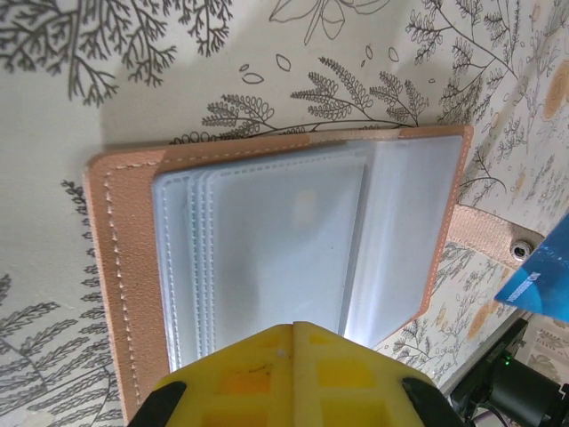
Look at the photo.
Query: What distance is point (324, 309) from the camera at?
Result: The depth is 13 cm.
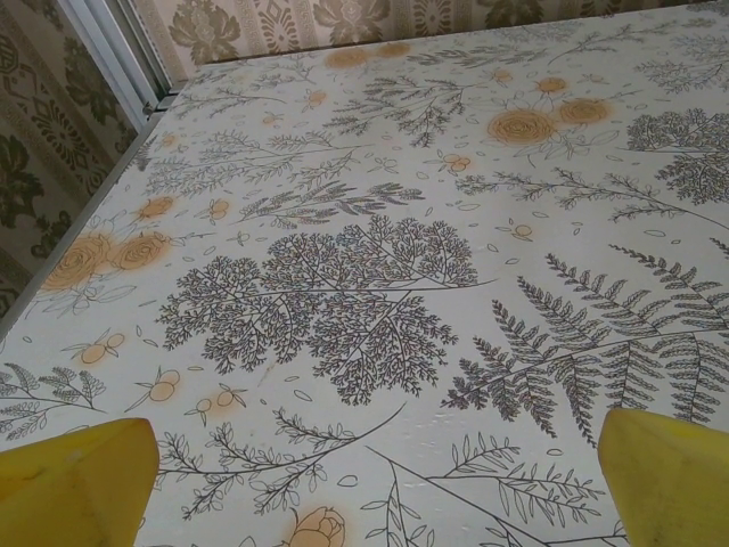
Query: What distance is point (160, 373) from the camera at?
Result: The depth is 20 cm.
